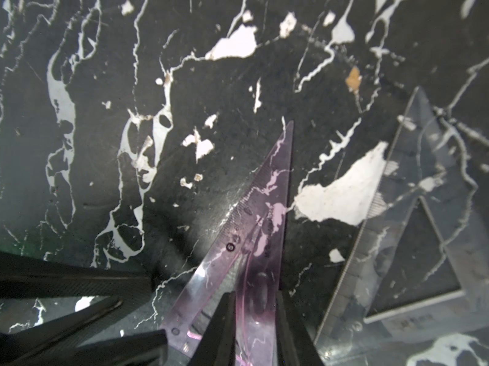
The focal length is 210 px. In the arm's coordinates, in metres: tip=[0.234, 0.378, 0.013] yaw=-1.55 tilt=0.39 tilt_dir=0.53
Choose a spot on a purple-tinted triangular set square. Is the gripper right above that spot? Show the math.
Purple-tinted triangular set square: pixel (266, 206)
Where the gripper would land: (259, 295)
Gap right in the image ≈ 0.003 m
Gap up in the image ≈ 0.042 m
Image right, in the arm's axes = (cos(yaw), sin(yaw)) = (cos(-1.55), sin(-1.55)) = (0.021, -1.000)
Image up, in the arm's axes = (-sin(yaw), cos(yaw)) = (1.000, 0.021)
Move = gap right · image right + gap up · image up = 0.003 · (0.021, -1.000) + 0.042 · (1.000, 0.021) = (0.042, -0.002) m
New position = tip + move = (0.234, 0.378) + (0.042, -0.002) = (0.276, 0.376) m
Length of the move = √(0.042² + (-0.002)²) = 0.042 m
Lined up (within 0.02 m)? 0.042 ≥ 0.02, so no
